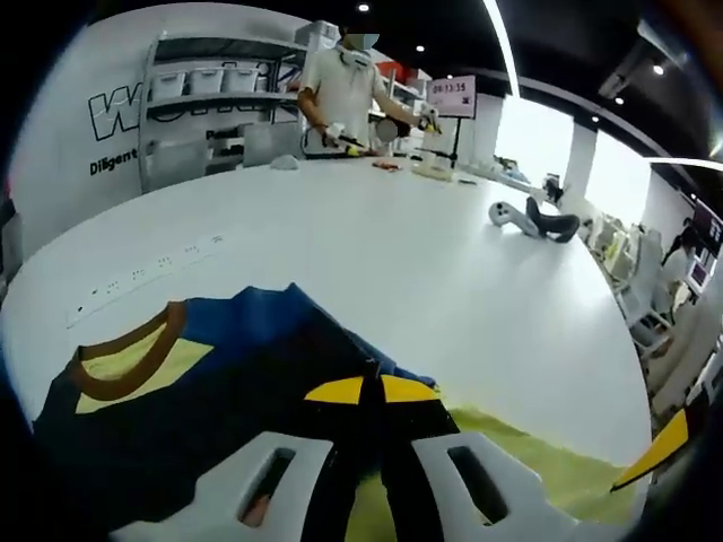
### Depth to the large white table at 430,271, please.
The camera is 26.7 cm from the large white table at 430,271.

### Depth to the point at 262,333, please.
The camera is 15.3 cm from the point at 262,333.

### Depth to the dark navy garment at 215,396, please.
The camera is 10.6 cm from the dark navy garment at 215,396.

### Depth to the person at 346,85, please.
The camera is 95.4 cm from the person at 346,85.

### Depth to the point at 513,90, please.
The camera is 305.3 cm from the point at 513,90.

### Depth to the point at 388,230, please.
The camera is 35.6 cm from the point at 388,230.

